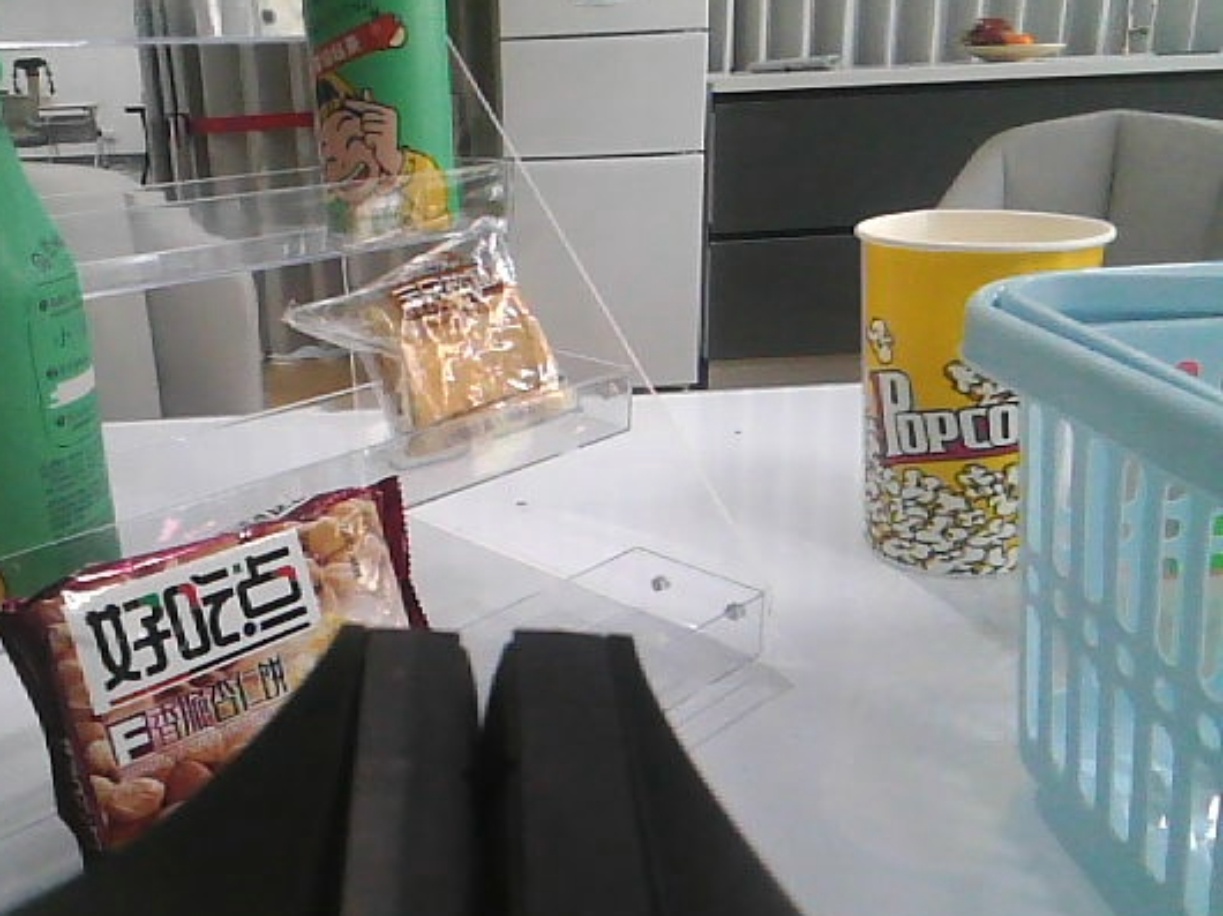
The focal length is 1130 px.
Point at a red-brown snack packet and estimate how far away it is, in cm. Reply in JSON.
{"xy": [153, 661], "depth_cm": 34.6}
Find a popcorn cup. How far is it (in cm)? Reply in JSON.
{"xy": [938, 418], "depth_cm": 57.0}
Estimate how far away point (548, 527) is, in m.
0.692
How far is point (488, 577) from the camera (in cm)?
62.6
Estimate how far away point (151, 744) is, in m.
0.344
